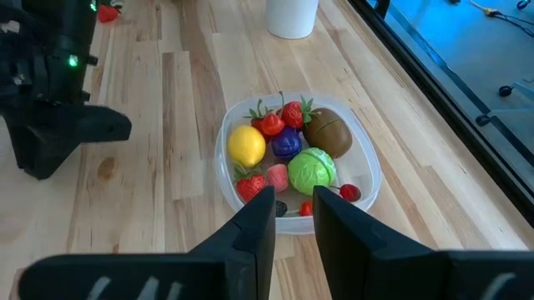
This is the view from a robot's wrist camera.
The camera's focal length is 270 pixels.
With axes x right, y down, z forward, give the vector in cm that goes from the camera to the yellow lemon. (-2.6, -1.2, 30.1)
